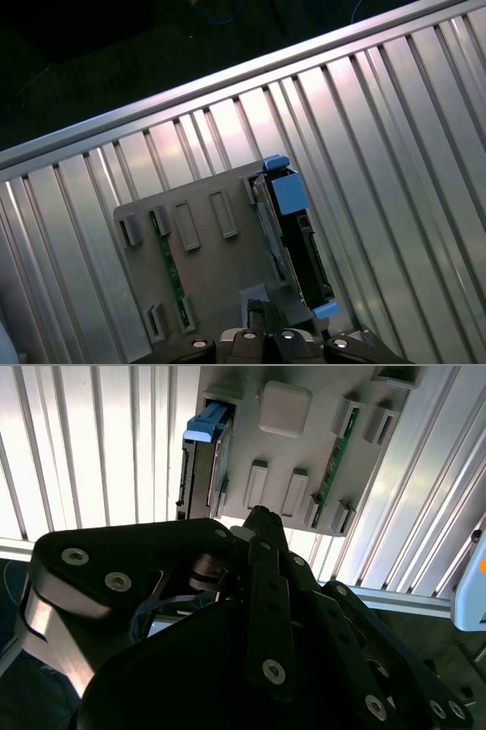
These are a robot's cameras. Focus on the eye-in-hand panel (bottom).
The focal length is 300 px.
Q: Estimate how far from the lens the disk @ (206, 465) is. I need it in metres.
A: 0.196m
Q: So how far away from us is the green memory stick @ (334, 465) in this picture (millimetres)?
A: 322mm
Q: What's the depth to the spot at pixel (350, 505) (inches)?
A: 14.2in
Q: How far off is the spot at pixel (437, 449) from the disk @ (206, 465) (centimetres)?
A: 28.5cm
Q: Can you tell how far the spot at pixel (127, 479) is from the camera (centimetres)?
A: 36.4cm
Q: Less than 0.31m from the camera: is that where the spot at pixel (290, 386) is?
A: yep
